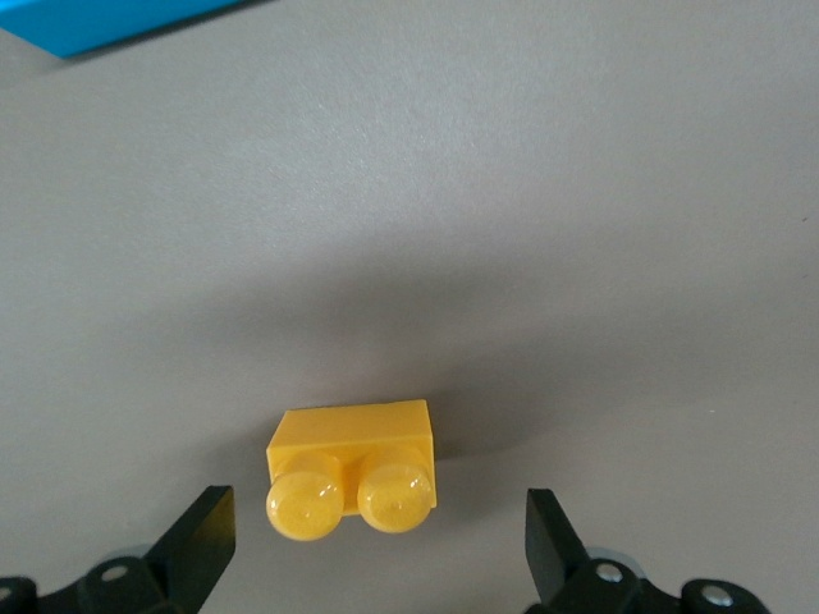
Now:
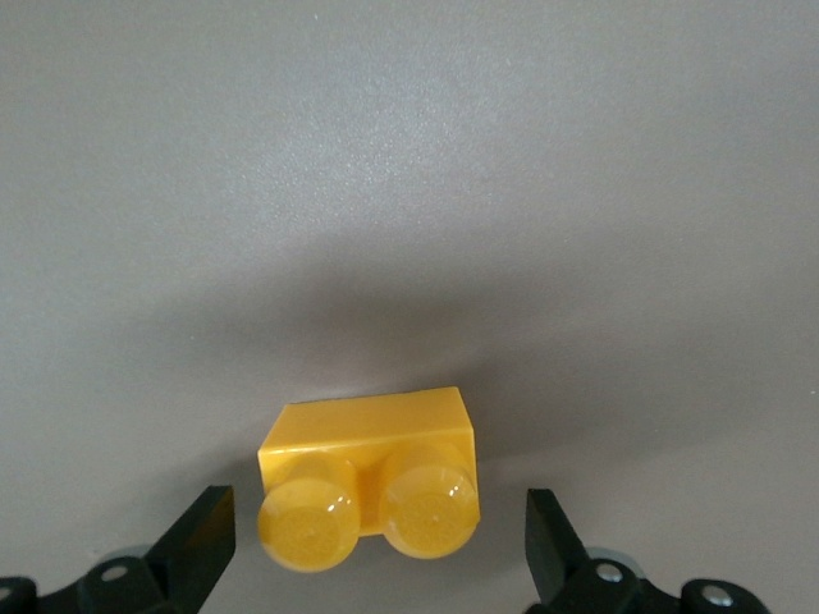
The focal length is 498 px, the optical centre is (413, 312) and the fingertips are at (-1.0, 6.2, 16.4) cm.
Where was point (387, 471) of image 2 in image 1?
[365, 466]
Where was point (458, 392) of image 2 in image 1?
[426, 404]
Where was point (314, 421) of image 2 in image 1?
[309, 425]
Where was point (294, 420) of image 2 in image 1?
[294, 423]
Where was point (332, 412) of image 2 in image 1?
[323, 418]
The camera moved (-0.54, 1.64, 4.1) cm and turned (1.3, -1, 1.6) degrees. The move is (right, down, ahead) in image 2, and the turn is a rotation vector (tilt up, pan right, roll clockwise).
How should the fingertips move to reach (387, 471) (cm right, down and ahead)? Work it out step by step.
Same point in image 1: (365, 466)
Lens distortion: small
Corrected for the turn = (365, 466) rotated by (-1.3, 1, -1.6) degrees = (378, 479)
Disparity in x = 378 - 387 = -9 px, too small to triangulate
Depth by eye: about 13.3 cm
Right of the camera = (x - centre x) * depth / focal length = (387 - 413) * 13.3 / 498 = -0.7 cm
Down from the camera = (y - centre y) * depth / focal length = (471 - 312) * 13.3 / 498 = 4.2 cm
From the fingertips = (right, down, depth) - fingertips = (-0.7, 4.2, 13.3) - (-1.0, 6.2, 16.4) = (0.3, -2.0, -3.1) cm
Between the fingers? no
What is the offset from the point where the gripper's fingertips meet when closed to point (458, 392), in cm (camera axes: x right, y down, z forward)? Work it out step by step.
Same point in image 1: (426, 404)
Lens distortion: small
Corrected for the turn = (426, 404) rotated by (-1.3, 1, -1.6) degrees = (438, 415)
Disparity in y = 415 - 392 = 23 px
Pixels from centre = 415 - 312 = 103 px
Depth = (focal length * move down - pixels from centre * move ahead) / disparity = (498 * 1.64 - 103 * 4.1) / 23 = (816.72 - 422.3) / 23 = 394.42 / 23 = 17.1 cm
Right of the camera = (x - centre x) * depth / focal length = (458 - 413) * 17.1 / 498 = 1.5 cm
Down from the camera = (y - centre y) * depth / focal length = (392 - 312) * 17.1 / 498 = 2.7 cm
From the fingertips = (right, down, depth) - fingertips = (1.5, 2.7, 17.1) - (-1.0, 6.2, 16.4) = (2.5, -3.5, 0.7) cm
Between the fingers? no
